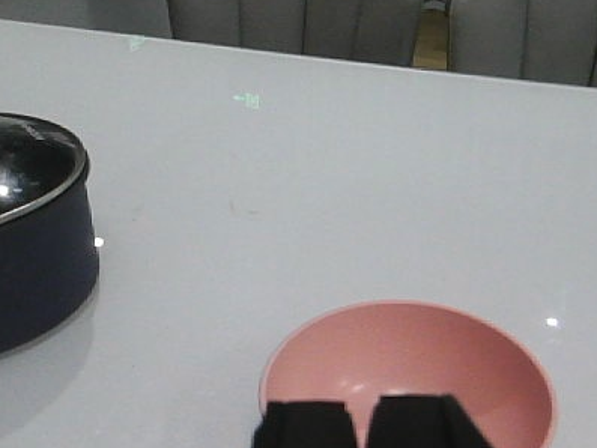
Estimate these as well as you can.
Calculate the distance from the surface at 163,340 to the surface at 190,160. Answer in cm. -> 25.9
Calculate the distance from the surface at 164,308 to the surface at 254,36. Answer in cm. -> 101.2
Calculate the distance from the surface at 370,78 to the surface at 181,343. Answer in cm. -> 50.8
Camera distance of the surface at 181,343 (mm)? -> 454
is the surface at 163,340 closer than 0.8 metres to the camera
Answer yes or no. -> yes
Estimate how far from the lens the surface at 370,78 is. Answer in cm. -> 87.2
